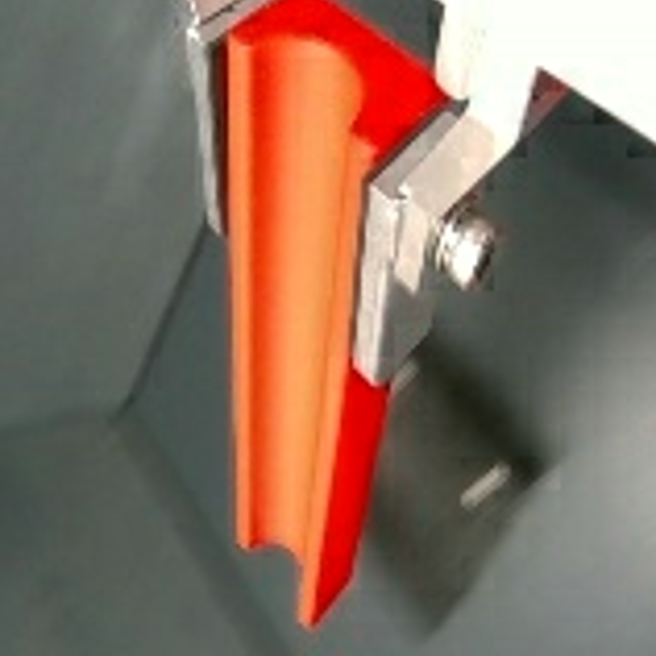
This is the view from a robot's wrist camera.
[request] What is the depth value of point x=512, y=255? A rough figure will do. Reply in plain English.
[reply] That's 16 inches.
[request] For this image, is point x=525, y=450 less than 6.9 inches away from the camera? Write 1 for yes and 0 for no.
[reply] 0
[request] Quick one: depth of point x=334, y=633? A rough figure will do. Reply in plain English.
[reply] It's about 19 inches away.
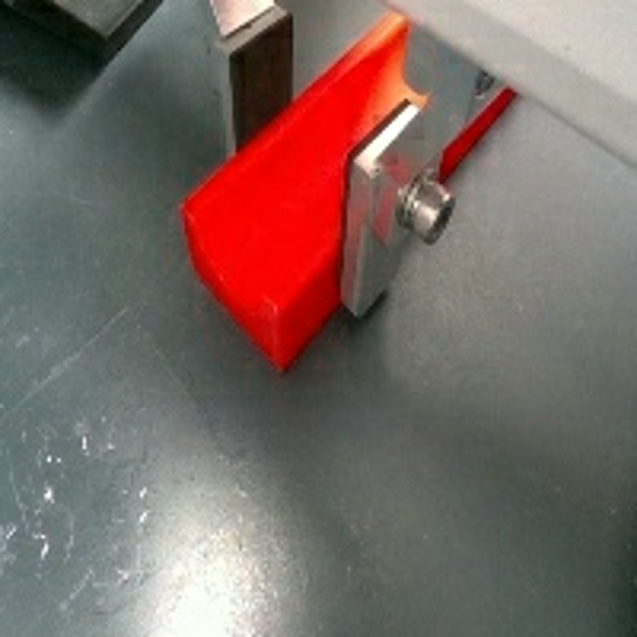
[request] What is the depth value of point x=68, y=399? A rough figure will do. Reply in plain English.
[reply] That's 5 inches.
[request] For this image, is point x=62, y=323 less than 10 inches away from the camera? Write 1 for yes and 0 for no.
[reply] 1
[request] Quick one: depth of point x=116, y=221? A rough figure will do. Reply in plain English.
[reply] It's about 6 inches away.
